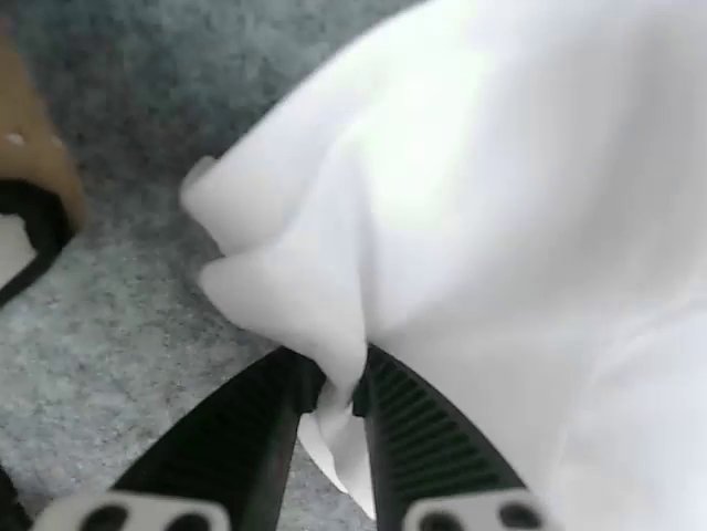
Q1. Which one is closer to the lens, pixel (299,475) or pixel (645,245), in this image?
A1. Pixel (645,245) is closer.

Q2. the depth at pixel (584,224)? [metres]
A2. The depth is 0.099 meters.

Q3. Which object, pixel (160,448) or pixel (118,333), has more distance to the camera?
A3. Pixel (118,333).

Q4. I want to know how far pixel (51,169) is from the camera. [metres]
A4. Maybe 0.102 meters.

